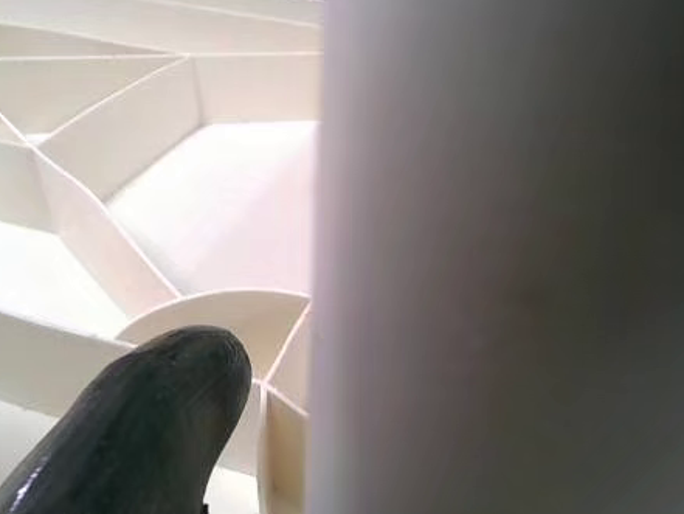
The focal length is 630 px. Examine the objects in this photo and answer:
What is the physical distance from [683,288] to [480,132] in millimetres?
29

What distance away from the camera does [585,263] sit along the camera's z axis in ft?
0.223

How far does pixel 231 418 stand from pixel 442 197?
0.050 metres

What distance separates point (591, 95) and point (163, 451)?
5.7 cm

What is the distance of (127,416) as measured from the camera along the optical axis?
0.068 meters

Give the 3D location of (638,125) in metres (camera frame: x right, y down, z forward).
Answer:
(0.026, -0.012, 0.055)

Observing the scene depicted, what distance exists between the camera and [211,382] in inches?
3.29

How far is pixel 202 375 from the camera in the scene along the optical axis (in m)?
0.082

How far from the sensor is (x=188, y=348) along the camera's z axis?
8.8 cm

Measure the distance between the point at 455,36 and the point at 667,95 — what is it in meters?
0.018

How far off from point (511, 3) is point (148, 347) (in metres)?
0.069

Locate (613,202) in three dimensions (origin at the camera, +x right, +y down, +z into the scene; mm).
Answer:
(29, -6, 66)

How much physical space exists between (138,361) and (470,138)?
0.166 ft

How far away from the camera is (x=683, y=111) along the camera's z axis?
49 mm

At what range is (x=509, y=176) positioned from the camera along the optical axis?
0.205 ft

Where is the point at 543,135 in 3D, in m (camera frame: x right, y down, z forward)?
(0.020, -0.012, 0.062)

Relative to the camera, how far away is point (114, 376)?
7.9 cm

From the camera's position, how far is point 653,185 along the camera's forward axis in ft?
0.195
